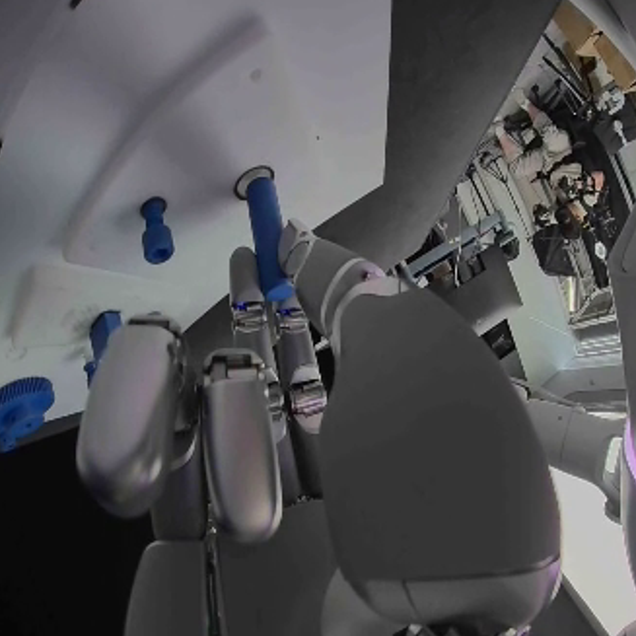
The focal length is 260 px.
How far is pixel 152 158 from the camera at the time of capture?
84 mm

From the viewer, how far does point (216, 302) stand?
25.7 cm

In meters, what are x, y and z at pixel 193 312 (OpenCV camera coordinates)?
(-0.119, -0.006, 0.236)

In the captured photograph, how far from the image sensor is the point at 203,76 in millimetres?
72

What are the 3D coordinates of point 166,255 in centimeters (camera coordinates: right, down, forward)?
(-6.7, -2.3, 10.5)

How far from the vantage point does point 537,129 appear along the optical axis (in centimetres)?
167.8

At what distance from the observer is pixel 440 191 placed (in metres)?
0.32

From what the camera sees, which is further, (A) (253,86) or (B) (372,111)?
(B) (372,111)

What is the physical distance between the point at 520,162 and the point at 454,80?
2826 millimetres

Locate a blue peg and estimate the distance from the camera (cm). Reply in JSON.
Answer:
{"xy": [263, 230], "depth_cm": 11.8}

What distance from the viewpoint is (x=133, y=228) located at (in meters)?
0.11

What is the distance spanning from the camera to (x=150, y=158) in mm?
84

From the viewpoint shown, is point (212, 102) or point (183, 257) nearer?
point (212, 102)

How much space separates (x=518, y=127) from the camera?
182.1 cm

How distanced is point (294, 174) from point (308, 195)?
3.1cm

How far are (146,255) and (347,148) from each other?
0.13 meters

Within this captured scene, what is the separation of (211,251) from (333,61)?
119 mm

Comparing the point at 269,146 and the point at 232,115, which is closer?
the point at 232,115
